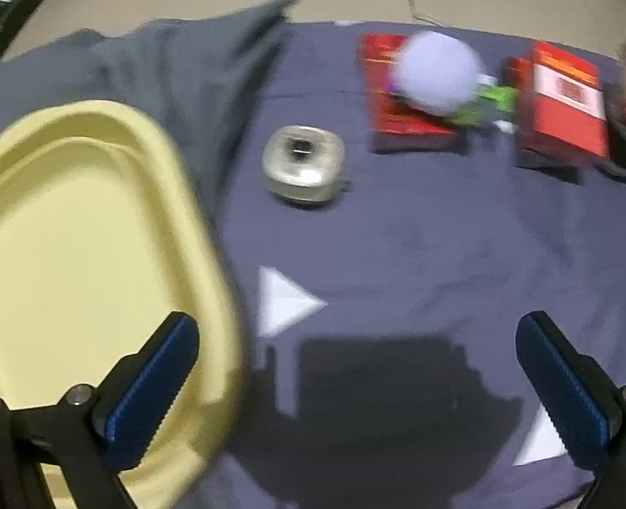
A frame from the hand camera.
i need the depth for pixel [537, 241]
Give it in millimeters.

222 millimeters

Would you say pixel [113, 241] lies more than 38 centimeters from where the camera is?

No

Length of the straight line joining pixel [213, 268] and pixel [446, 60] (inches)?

7.1 inches

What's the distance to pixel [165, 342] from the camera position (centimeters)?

9.4 centimeters

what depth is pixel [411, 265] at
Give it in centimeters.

22.2 centimeters

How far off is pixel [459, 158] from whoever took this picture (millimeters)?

237 millimeters

